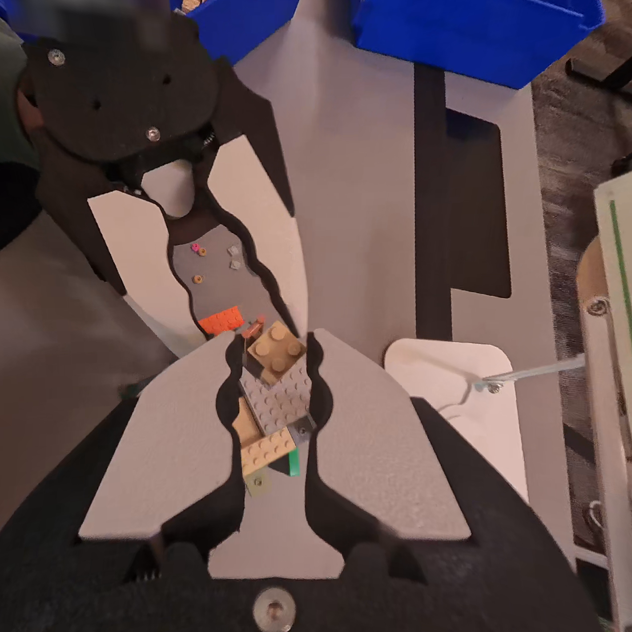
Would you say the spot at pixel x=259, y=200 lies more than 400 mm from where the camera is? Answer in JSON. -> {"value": false}
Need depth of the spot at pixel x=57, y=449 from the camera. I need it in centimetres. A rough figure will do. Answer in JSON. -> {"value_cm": 26}
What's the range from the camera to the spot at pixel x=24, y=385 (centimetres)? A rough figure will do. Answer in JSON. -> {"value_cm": 26}
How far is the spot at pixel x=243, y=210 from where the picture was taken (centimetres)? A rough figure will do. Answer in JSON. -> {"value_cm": 16}
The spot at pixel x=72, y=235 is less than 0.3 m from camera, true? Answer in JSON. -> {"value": true}
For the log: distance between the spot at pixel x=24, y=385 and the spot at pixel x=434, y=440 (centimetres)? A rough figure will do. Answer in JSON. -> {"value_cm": 32}
